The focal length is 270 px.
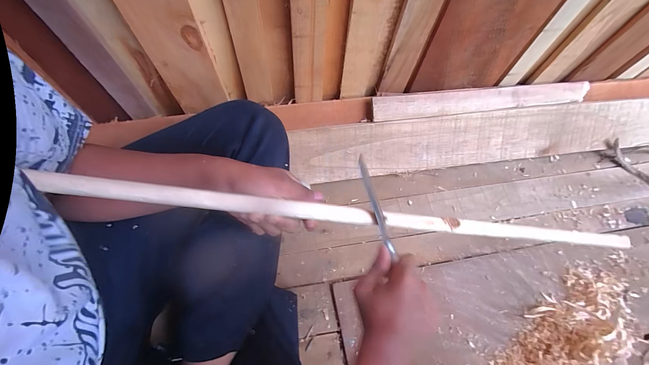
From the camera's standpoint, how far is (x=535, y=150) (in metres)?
0.657

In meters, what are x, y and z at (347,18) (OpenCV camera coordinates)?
(0.038, -0.266, 0.444)

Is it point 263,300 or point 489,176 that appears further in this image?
point 489,176

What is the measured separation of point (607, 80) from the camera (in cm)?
69.0

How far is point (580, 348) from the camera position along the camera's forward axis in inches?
18.48

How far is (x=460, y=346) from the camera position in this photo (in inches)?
19.65

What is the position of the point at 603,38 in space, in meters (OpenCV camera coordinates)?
(0.572, -0.296, 0.561)

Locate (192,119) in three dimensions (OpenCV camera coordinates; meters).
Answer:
(-0.201, -0.096, 0.419)

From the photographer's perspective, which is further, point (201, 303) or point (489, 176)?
point (489, 176)

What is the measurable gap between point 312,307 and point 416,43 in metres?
0.526

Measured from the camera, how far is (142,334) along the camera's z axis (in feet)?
1.243

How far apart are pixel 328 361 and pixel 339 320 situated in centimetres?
6.9

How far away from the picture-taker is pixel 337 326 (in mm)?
510

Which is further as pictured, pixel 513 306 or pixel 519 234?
pixel 513 306

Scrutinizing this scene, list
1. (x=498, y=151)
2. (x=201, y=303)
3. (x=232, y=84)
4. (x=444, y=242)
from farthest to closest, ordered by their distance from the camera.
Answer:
(x=498, y=151), (x=444, y=242), (x=232, y=84), (x=201, y=303)

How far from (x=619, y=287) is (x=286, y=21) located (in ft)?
2.648

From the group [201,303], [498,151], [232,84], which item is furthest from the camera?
[498,151]

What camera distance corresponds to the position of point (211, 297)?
1.372 ft

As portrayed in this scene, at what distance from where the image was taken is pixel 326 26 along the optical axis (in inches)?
17.17

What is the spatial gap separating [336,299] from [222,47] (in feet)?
1.602

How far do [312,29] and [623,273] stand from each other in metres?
0.778

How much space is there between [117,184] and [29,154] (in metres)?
0.080

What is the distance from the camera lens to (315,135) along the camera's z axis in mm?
568
